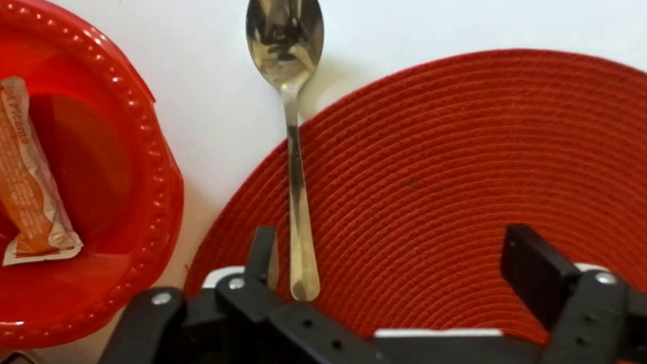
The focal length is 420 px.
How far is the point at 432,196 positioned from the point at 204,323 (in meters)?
0.149

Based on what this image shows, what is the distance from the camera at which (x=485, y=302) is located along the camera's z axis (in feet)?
0.770

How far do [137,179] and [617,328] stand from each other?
0.201 metres

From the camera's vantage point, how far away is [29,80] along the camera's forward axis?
20.1cm

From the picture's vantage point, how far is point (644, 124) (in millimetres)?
225

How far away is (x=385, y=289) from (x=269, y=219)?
74mm

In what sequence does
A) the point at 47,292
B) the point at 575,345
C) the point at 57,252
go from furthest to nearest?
the point at 57,252 > the point at 47,292 > the point at 575,345

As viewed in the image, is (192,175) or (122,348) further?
(192,175)

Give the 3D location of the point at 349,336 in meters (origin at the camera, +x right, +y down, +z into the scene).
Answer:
(0.005, 0.032, 0.087)

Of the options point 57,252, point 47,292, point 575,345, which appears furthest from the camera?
point 57,252

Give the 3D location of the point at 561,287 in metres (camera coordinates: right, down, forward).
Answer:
(0.070, 0.031, 0.125)

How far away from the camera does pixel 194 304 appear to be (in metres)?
0.112

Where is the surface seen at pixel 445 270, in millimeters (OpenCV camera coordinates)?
(67, 49, 231)

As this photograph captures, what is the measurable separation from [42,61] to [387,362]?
0.666ft

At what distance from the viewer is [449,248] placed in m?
0.230

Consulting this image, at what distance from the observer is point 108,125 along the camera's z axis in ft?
0.695

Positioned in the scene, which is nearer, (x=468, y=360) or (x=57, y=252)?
(x=468, y=360)

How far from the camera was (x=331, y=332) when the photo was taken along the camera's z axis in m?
0.088

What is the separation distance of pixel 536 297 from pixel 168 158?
0.477 feet

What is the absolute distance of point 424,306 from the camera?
0.766 feet

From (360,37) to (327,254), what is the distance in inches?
4.47

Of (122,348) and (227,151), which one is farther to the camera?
(227,151)

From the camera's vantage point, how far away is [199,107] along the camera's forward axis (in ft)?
0.706
